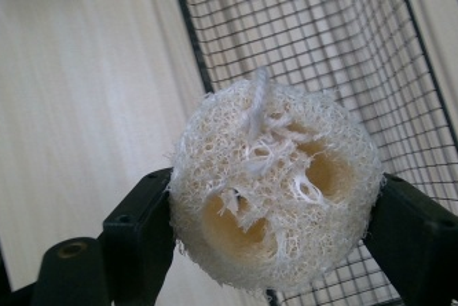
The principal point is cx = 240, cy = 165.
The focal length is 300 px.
Question: Please provide the camera-relative position of the pale loofah sponge as an (x, y, z) triple in m, using the convention x right, y down, z forward.
Answer: (0.009, 0.002, 0.071)

